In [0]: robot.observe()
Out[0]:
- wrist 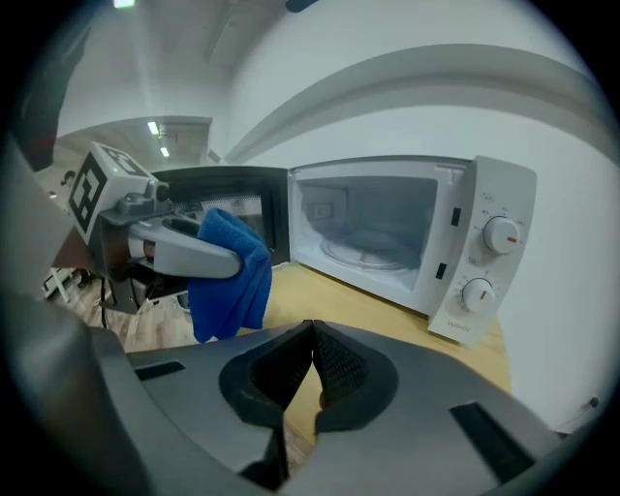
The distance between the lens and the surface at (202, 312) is 11 cm.
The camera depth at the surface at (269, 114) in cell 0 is 78 cm.
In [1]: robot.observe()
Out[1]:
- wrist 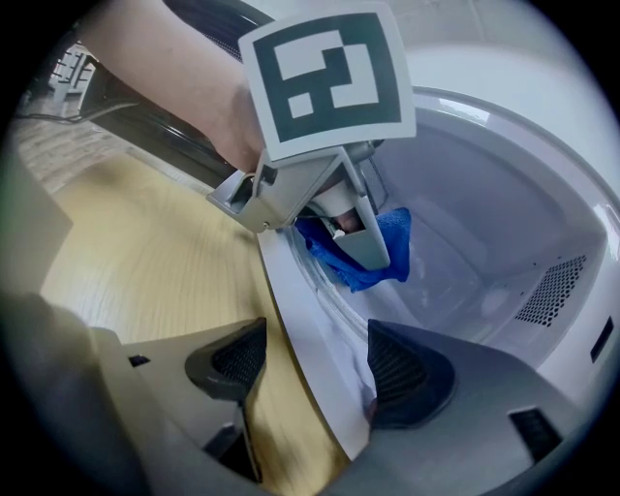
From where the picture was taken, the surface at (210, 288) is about 11 cm away.
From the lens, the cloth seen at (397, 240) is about 13 cm away.
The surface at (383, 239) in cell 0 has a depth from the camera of 46 cm.
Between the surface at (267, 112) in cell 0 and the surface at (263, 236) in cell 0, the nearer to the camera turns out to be the surface at (263, 236) in cell 0.
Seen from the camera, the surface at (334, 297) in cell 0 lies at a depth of 29 cm.
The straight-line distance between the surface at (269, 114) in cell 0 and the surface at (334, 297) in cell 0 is 116 cm.
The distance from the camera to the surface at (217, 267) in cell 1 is 13 cm.
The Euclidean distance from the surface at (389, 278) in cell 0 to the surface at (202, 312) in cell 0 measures 30 cm.
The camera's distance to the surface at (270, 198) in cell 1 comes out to 10 cm.
